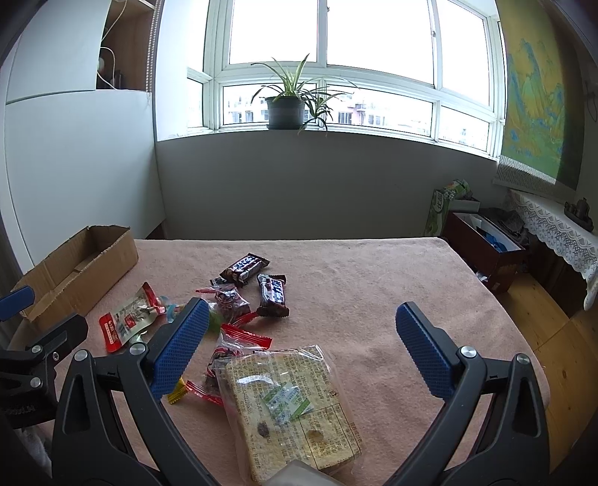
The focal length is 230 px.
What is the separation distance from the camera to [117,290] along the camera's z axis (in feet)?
0.880

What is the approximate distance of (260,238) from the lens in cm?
87.7

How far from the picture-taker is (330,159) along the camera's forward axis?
75.6 centimetres

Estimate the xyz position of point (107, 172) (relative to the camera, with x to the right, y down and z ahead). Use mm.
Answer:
(-531, -173, 452)

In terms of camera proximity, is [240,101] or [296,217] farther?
[240,101]

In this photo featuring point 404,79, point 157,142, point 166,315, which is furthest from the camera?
point 404,79

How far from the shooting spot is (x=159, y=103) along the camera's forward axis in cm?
63.8

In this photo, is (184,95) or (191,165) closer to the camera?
(191,165)

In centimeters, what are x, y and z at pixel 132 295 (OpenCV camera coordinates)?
(-24.6, 8.7, 26.5)

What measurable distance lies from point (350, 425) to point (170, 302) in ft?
0.839

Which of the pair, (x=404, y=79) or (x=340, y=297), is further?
(x=404, y=79)

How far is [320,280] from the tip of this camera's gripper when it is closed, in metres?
0.196

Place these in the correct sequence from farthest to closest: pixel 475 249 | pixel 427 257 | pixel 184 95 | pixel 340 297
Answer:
pixel 184 95
pixel 475 249
pixel 427 257
pixel 340 297

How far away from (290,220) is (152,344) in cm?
79.2

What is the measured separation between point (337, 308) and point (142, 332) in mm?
240

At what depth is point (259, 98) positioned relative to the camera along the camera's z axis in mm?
1282

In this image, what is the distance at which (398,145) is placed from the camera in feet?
2.417

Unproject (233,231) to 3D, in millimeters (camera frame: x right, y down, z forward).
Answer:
(-256, -18, 859)

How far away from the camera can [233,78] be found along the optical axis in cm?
116.6

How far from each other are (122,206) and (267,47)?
130.0cm

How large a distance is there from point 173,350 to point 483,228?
954 mm

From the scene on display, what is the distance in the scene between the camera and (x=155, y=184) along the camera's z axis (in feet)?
2.370

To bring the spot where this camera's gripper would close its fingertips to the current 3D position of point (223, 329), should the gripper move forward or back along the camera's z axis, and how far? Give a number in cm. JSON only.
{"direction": "forward", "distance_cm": 8.1}

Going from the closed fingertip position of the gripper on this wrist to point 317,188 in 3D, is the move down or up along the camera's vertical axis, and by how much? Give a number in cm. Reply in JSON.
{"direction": "up", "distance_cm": 20.3}

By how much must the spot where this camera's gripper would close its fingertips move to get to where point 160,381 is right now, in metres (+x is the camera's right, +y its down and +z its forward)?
(-0.048, 0.013, -0.074)

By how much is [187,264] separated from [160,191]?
0.592 meters

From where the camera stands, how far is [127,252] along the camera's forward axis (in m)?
0.307
